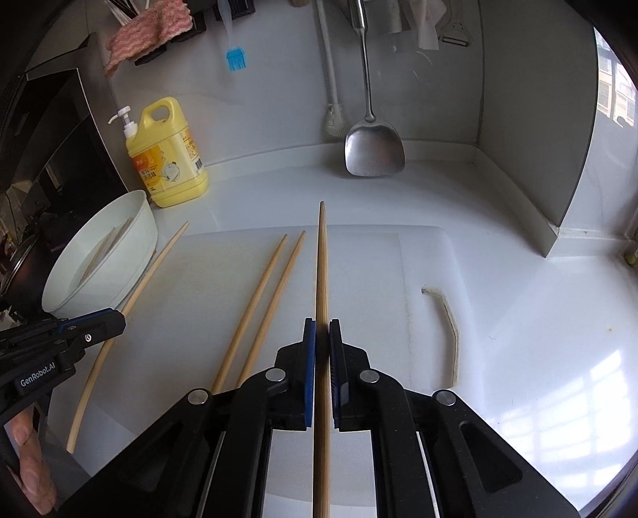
Note to self: check how much farther the spot at pixel (386, 87) is from the camera than the spot at pixel (390, 253).
Options: 30.6 cm | 3.7 cm | 15.1 cm | 7.5 cm
7.5 cm

In this picture, how far from the camera is the spot at pixel (265, 91)?
Options: 34.1 cm | 19.0 cm
34.1 cm

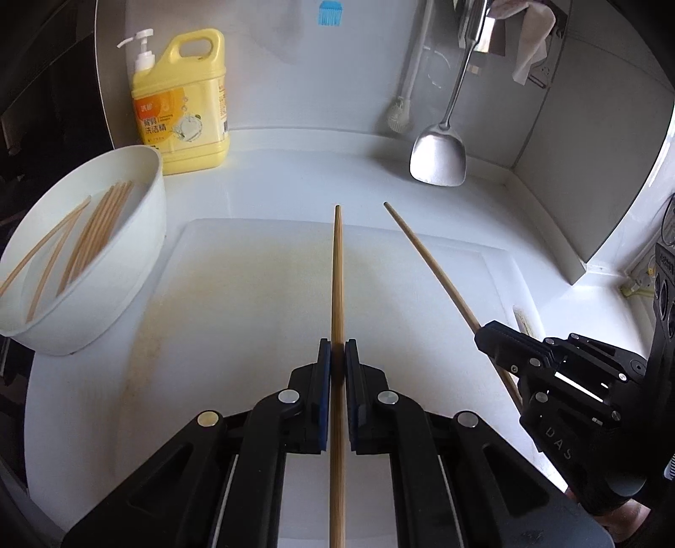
Note to self: check how much farther the spot at pixel (195, 220) is from the camera than the spot at pixel (546, 368).
Options: 14.9 cm | 32.7 cm | 3.1 cm | 6.8 cm
14.9 cm

In this picture, how far from the camera is the spot at pixel (201, 327)?
Options: 4.2 cm | 17.8 cm | 8.7 cm
17.8 cm

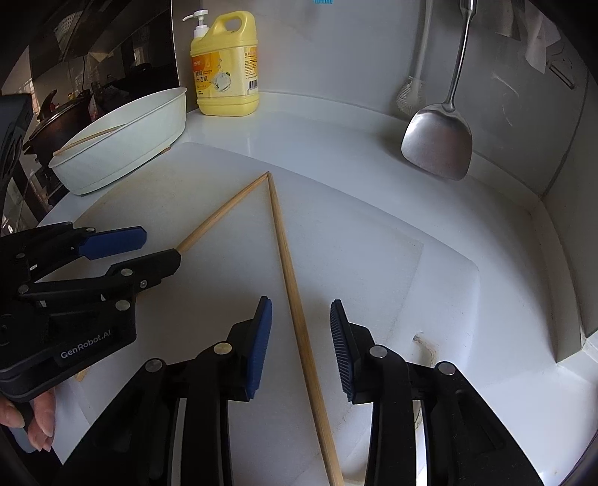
In this picture, how far from the camera is the spot at pixel (225, 148)?
Options: 16.7 cm | 6.2 cm | 27.5 cm | 10.2 cm
27.5 cm

